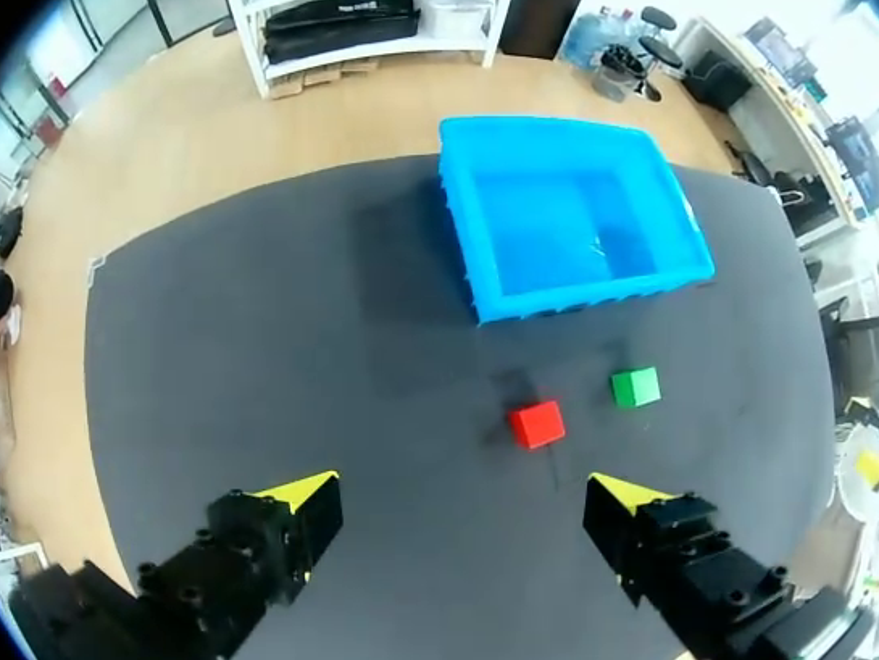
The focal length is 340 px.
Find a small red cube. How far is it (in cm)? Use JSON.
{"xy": [537, 426], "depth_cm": 24.0}
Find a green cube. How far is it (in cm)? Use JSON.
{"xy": [634, 388], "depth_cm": 25.5}
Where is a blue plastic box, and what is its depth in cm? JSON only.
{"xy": [570, 210], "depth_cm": 30.3}
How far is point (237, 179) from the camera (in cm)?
99.7
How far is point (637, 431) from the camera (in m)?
0.28
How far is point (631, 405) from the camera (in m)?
0.26
